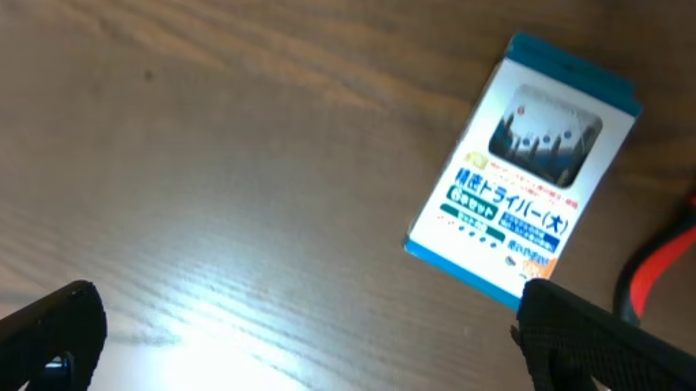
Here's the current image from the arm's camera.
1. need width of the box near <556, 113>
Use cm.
7.4 cm.
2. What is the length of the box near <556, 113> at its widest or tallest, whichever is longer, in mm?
146 mm.
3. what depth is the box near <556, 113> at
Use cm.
24.3 cm.
